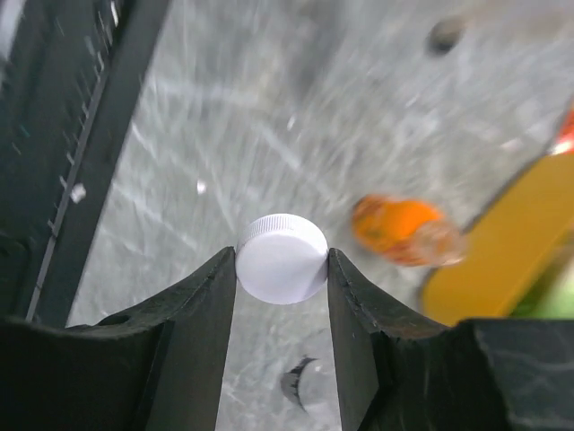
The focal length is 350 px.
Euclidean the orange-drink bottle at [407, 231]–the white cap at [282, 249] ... 7.9 inches
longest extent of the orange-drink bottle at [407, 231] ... 4.5 inches
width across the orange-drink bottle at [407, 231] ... 2.4 inches
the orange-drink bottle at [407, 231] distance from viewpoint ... 12.3 inches
